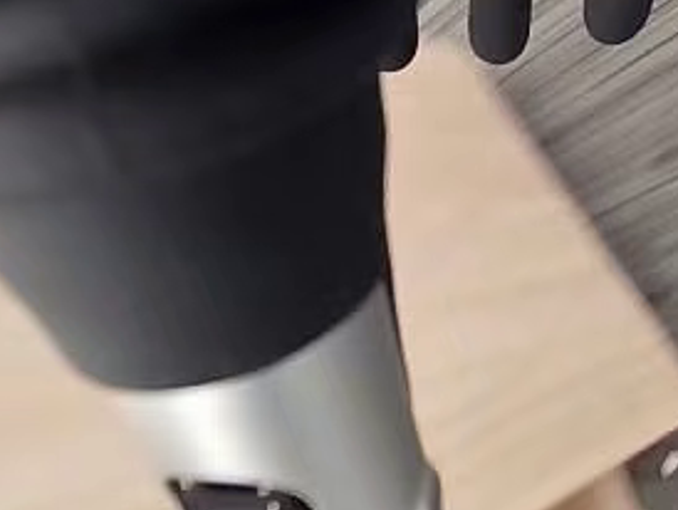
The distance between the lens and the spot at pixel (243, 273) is 6 cm.
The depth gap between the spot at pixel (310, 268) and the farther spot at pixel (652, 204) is 63 cm.
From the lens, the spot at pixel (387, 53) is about 6 cm away.
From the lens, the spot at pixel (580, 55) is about 73 cm away.
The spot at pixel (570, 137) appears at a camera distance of 75 cm.
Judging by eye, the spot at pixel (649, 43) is 67 cm from the camera.
